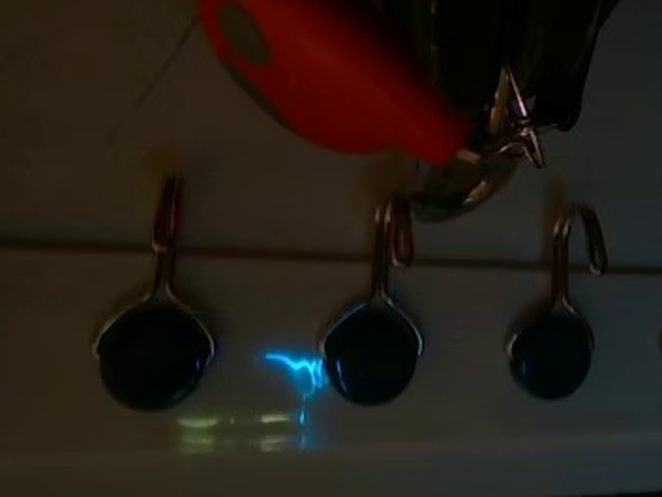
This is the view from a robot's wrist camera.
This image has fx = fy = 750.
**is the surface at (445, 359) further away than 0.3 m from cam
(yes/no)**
No.

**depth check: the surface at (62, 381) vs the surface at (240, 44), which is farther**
surface at (62, 381)

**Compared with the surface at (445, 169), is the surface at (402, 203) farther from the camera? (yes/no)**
Yes.

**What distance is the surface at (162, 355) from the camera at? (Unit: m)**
0.134

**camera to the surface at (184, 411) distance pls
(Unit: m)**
0.140

